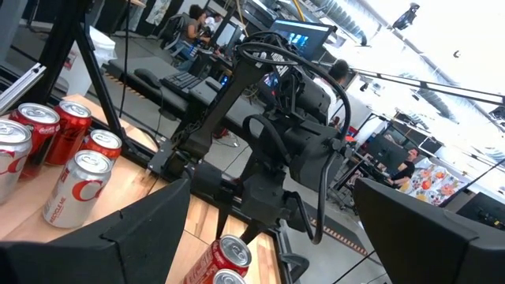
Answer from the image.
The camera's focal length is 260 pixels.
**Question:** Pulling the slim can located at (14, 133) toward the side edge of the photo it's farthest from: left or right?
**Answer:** right

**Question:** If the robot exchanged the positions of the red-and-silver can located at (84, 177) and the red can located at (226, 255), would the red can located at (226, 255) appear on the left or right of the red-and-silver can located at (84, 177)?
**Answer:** left

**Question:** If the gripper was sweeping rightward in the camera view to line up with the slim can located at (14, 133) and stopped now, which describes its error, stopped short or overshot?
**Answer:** overshot

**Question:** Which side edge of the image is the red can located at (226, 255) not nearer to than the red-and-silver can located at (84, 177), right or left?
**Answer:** left

